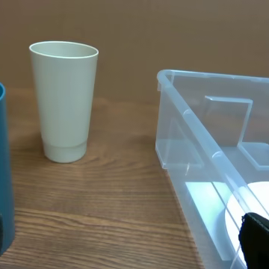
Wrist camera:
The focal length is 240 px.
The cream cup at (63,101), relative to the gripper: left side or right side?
left
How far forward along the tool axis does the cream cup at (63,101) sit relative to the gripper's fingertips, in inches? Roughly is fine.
9 inches
